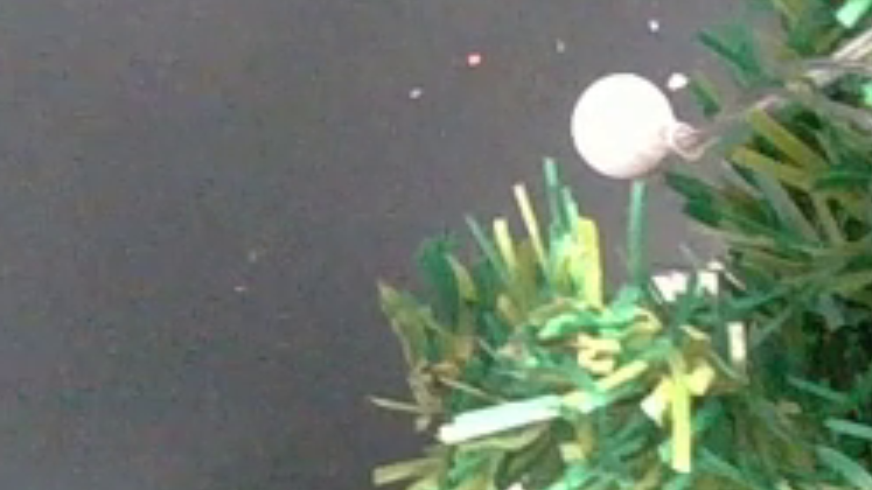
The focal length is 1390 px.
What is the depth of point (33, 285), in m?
0.308
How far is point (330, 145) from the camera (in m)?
0.343
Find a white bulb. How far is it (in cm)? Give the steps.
Pixel: (625, 120)
Edges: (572, 126), (677, 126)
Span in the image = 677 - 572 = 105 px
True span ≈ 1.6 cm
Depth = focal length · true span / span in the image = 1390 · 1.6 / 105 = 21.2 cm
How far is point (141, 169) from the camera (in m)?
0.324
